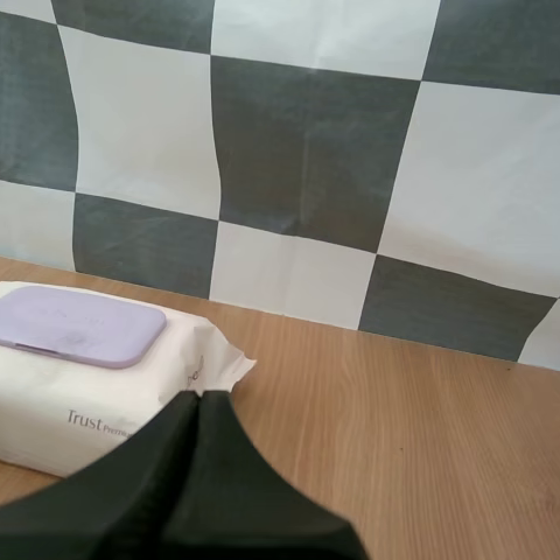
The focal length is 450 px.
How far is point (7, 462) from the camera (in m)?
0.27
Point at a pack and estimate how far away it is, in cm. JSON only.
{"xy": [44, 372], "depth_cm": 24.3}
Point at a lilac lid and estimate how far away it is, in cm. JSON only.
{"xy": [67, 326], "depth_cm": 26.7}
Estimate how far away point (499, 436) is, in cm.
34.5
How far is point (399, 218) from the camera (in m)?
0.39
